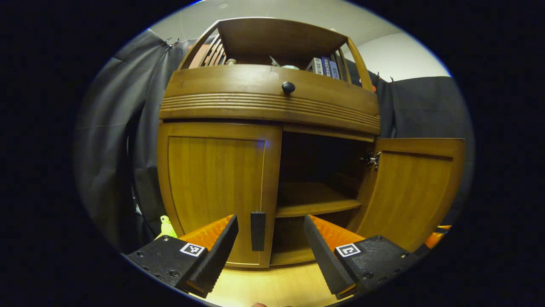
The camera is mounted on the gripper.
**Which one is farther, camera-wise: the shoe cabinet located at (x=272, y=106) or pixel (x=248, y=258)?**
pixel (x=248, y=258)

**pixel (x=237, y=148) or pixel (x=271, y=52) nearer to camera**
pixel (x=237, y=148)

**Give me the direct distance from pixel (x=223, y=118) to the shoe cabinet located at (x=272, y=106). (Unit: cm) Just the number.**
9.4

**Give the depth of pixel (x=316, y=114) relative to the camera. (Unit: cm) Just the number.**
24.5

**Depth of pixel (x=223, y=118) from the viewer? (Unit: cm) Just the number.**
23.2

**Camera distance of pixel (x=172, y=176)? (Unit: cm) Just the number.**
23.4

